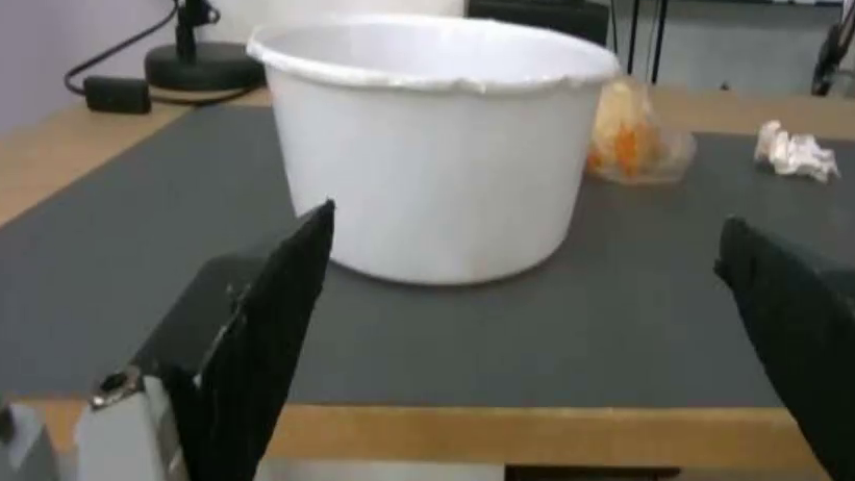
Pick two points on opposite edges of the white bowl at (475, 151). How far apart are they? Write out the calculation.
Actual size ≈ 17.6 cm
Edges: (281, 145), (585, 155)
Apparent size = √((585 − 281)² + (155 − 145)²) = 304 px
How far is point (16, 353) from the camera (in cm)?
21.5
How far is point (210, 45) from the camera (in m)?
0.691
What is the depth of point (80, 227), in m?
0.306
